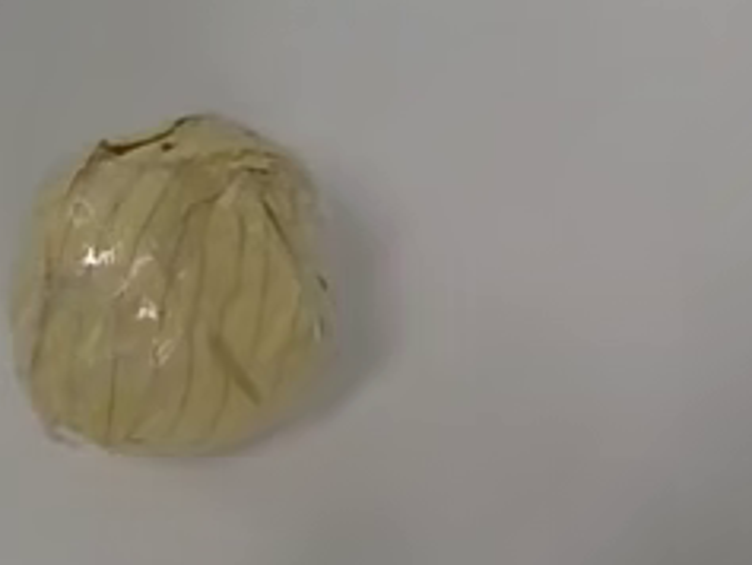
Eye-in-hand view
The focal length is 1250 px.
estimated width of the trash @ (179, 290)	58 mm
